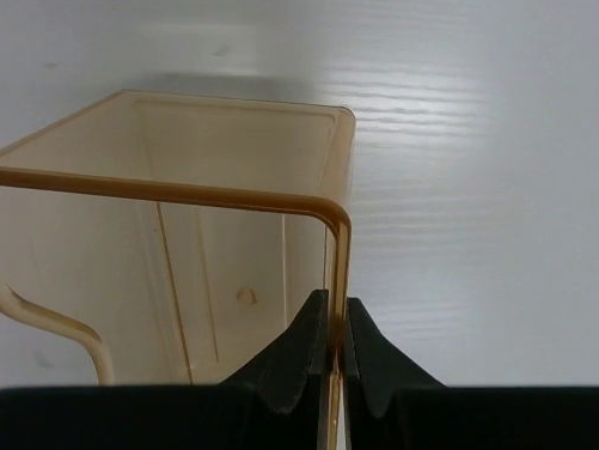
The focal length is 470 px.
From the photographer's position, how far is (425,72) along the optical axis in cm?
19.2

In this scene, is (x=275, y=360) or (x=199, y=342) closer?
(x=275, y=360)

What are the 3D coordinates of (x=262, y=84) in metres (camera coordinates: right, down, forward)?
(-0.014, -0.056, 0.191)

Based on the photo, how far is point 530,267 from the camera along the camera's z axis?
221mm

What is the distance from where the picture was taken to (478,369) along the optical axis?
23.7 centimetres

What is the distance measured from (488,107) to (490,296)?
0.091 m

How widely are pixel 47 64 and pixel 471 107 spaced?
0.169 meters

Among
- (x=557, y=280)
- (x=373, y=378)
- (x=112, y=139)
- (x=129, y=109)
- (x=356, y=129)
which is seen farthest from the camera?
(x=557, y=280)

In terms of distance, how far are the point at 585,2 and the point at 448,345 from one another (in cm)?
16.5

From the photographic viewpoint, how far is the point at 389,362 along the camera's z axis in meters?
0.088

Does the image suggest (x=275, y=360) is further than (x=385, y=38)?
No

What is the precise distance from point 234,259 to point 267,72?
0.248 ft

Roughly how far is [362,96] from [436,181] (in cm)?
5.0

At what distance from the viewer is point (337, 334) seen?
112 millimetres

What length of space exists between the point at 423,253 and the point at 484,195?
38 mm

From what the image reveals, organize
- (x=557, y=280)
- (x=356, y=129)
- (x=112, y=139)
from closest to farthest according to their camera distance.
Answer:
(x=112, y=139) < (x=356, y=129) < (x=557, y=280)

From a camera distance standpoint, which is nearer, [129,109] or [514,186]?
[129,109]

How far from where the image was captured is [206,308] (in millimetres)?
199

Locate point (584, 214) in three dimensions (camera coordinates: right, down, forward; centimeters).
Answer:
(13.6, -0.5, 21.4)

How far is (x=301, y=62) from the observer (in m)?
0.189

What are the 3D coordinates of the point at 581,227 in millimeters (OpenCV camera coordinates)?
(136, 1, 216)

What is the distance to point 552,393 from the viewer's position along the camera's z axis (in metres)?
0.032

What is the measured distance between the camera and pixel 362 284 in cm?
21.9
